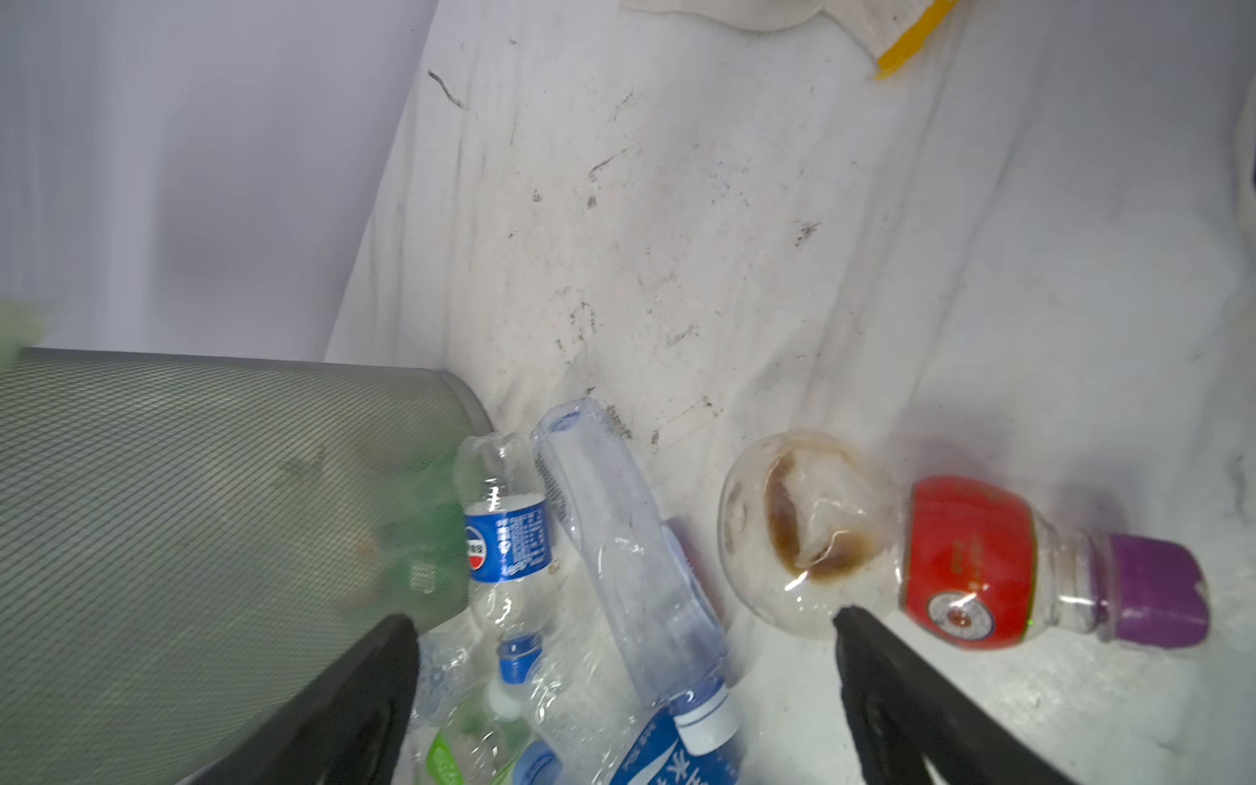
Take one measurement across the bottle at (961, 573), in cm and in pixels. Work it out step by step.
Physical size ≈ 5.2 cm
Edge pixels: (942, 637), (988, 484)
Size in the image = √((988 − 942)² + (637 − 484)²) = 160 px
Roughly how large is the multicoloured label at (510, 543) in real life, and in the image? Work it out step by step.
Physical size ≈ 5.3 cm
Edge pixels: (467, 551), (548, 537)
Size in the image = √((548 − 467)² + (551 − 537)²) = 82 px
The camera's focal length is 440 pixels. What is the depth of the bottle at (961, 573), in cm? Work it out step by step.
Depth = focal length × physical size / size in the image = 440 × 5.2 / 160 = 14.3 cm
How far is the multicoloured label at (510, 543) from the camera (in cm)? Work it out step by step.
Depth = focal length × physical size / size in the image = 440 × 5.3 / 82 = 28.4 cm
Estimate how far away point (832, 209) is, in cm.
21.3
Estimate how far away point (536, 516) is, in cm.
30.3
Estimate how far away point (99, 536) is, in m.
0.185
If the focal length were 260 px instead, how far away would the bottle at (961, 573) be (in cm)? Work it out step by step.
Depth = focal length × physical size / size in the image = 260 × 5.2 / 160 = 8.4 cm
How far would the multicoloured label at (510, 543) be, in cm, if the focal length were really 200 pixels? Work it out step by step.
Depth = focal length × physical size / size in the image = 200 × 5.3 / 82 = 12.9 cm
